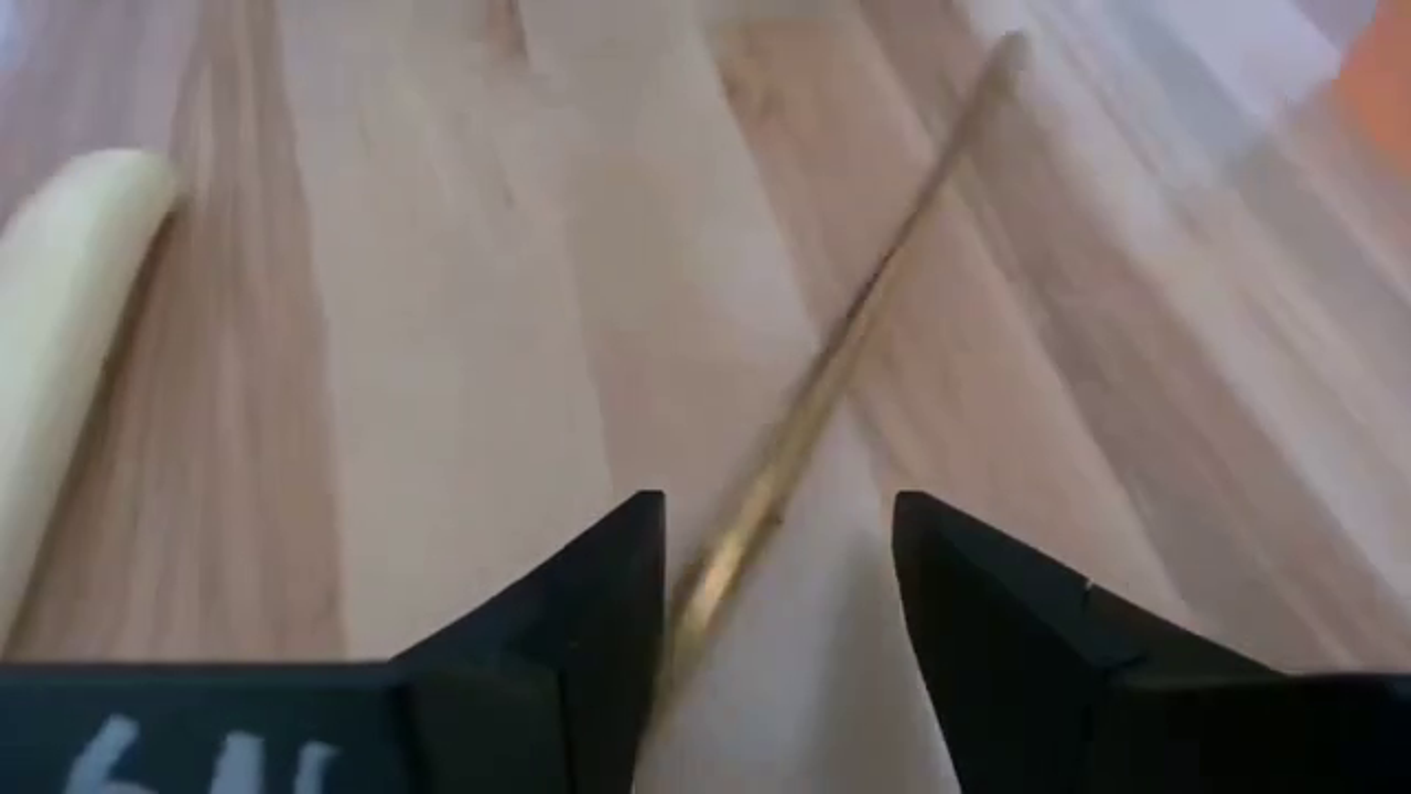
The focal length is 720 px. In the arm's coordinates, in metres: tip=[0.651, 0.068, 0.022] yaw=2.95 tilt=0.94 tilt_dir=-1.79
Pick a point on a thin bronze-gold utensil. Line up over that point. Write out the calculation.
Thin bronze-gold utensil: at (867, 327)
Spot straight below the gripper: (778, 549)
Error right in the image ≈ 0.019 m
Error up in the image ≈ 0.045 m
Image right, in the arm's axes = (cos(yaw), sin(yaw)) = (cos(2.95), sin(2.95)) = (-0.982, 0.190)
Image up, in the arm's axes = (-sin(yaw), cos(yaw)) = (-0.190, -0.982)
Move = error right × image right + error up × image up = 0.019 × (-0.982, 0.190) + 0.045 × (-0.190, -0.982) = (-0.027, -0.041) m
New position = tip + move = (0.651, 0.068) + (-0.027, -0.041) = (0.624, 0.027) m
Length of the move = √((-0.027)² + (-0.041)²) = 0.049 m
Lined up before the move (within 0.02 m)? 0.049 ≥ 0.02, so no
